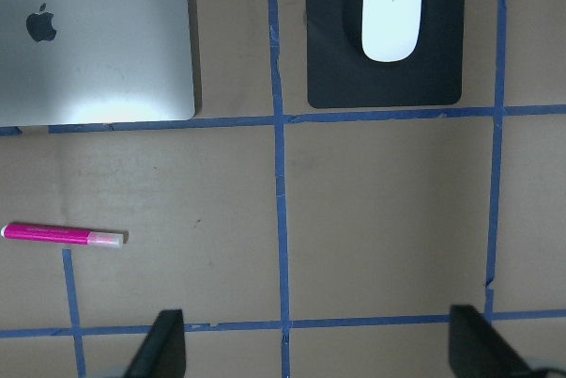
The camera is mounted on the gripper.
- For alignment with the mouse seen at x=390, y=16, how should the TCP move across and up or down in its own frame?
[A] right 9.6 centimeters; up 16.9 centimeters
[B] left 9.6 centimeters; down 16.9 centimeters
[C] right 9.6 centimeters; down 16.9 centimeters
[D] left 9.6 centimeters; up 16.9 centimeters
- [A] right 9.6 centimeters; up 16.9 centimeters
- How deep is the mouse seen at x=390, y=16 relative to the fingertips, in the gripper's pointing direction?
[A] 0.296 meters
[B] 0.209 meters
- [A] 0.296 meters
